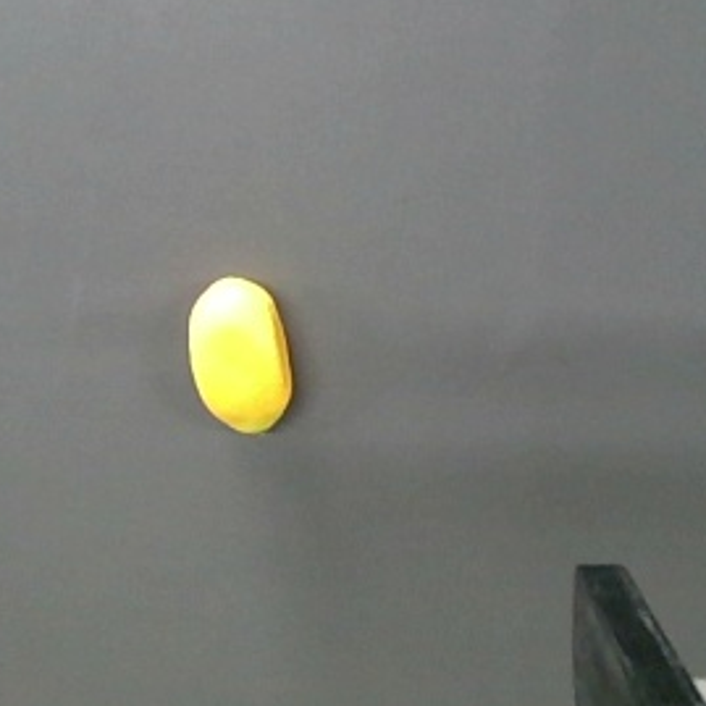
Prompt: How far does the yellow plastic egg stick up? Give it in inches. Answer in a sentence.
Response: It's 1.6 inches tall.

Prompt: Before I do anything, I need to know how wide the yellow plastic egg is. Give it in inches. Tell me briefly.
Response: About 1.9 inches.

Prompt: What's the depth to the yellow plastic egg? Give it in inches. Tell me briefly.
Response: Maybe 20.6 inches.

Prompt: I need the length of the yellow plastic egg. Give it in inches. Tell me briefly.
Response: Around 3.3 inches long.

